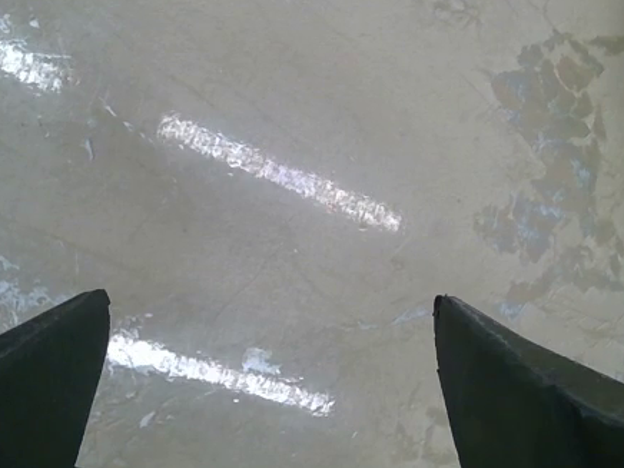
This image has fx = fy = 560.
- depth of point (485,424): 11 centimeters
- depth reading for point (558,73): 35 centimeters
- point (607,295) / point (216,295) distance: 27 centimeters
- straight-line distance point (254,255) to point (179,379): 7 centimeters
